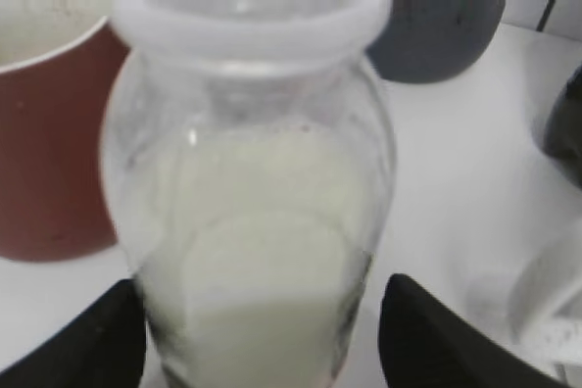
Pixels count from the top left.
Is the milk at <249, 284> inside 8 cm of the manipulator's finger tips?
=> Yes
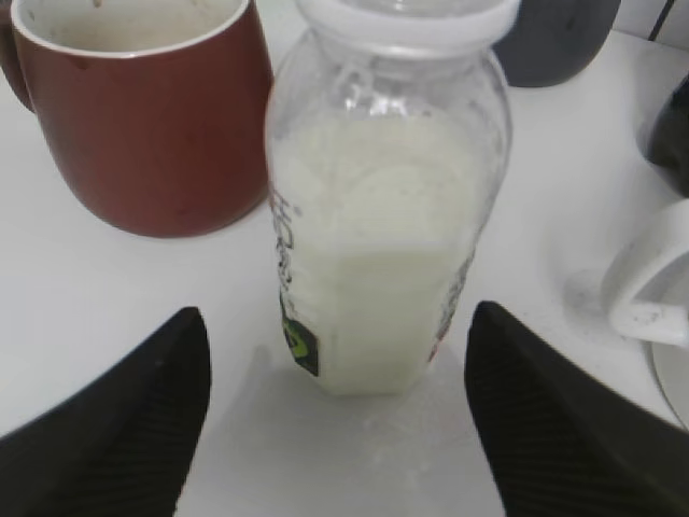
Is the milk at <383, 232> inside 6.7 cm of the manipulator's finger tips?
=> Yes
